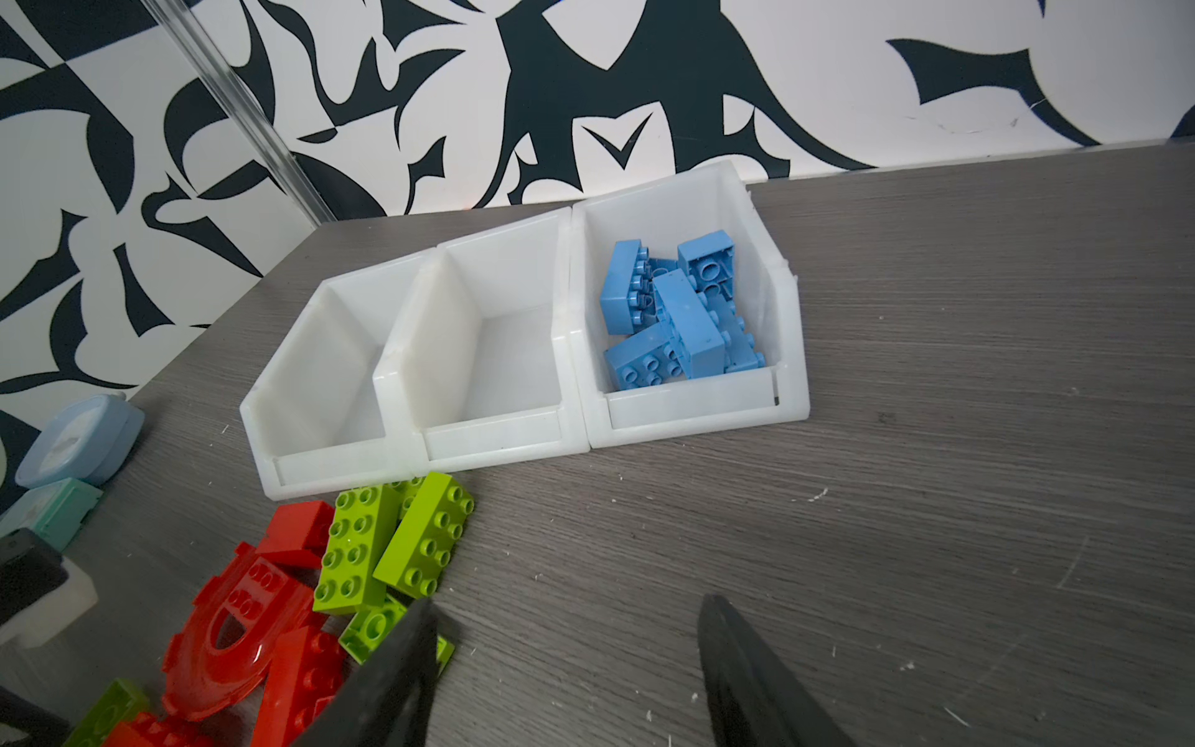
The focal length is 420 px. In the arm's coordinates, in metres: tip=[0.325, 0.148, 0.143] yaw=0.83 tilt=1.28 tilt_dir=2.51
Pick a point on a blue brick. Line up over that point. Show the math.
Blue brick: pixel (707, 255)
Spot straight below the gripper: (663, 717)
Error right in the picture: about 0.073 m
Error up in the picture: about 0.208 m
Picture right, in the arm's axes = (cos(yaw), sin(yaw)) = (cos(0.83), sin(0.83)) = (0.675, 0.738)
Picture up, in the arm's axes = (-sin(yaw), cos(yaw)) = (-0.738, 0.675)
Move = error right * picture right + error up * picture up = 0.073 * (0.675, 0.738) + 0.208 * (-0.738, 0.675) = (-0.104, 0.194) m
New position = tip + move = (0.325, 0.148) + (-0.104, 0.194) = (0.221, 0.342) m
Length of the move = sqrt((-0.104)^2 + 0.194^2) = 0.220 m
Lined up to begin with (within 0.02 m)? 0.220 >= 0.02, so no
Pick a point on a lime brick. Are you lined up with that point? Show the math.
Lime brick: pixel (367, 507)
Spot straight below the gripper: (663, 717)
Error right in the picture: about -0.156 m
Error up in the picture: about 0.097 m
Picture right, in the arm's axes = (cos(yaw), sin(yaw)) = (cos(0.83), sin(0.83)) = (0.675, 0.738)
Picture up, in the arm's axes = (-sin(yaw), cos(yaw)) = (-0.738, 0.675)
Move = error right * picture right + error up * picture up = -0.156 * (0.675, 0.738) + 0.097 * (-0.738, 0.675) = (-0.177, -0.050) m
New position = tip + move = (0.325, 0.148) + (-0.177, -0.050) = (0.148, 0.098) m
Length of the move = sqrt((-0.177)^2 + (-0.050)^2) = 0.184 m
Lined up (within 0.02 m)? 0.184 >= 0.02, so no
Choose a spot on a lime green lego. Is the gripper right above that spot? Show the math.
Lime green lego: pixel (417, 556)
Spot straight below the gripper: (663, 717)
Error right in the picture: about -0.124 m
Error up in the picture: about 0.071 m
Picture right, in the arm's axes = (cos(yaw), sin(yaw)) = (cos(0.83), sin(0.83)) = (0.675, 0.738)
Picture up, in the arm's axes = (-sin(yaw), cos(yaw)) = (-0.738, 0.675)
Move = error right * picture right + error up * picture up = -0.124 * (0.675, 0.738) + 0.071 * (-0.738, 0.675) = (-0.136, -0.044) m
New position = tip + move = (0.325, 0.148) + (-0.136, -0.044) = (0.189, 0.104) m
Length of the move = sqrt((-0.136)^2 + (-0.044)^2) = 0.143 m
Lined up (within 0.02 m)? 0.143 >= 0.02, so no
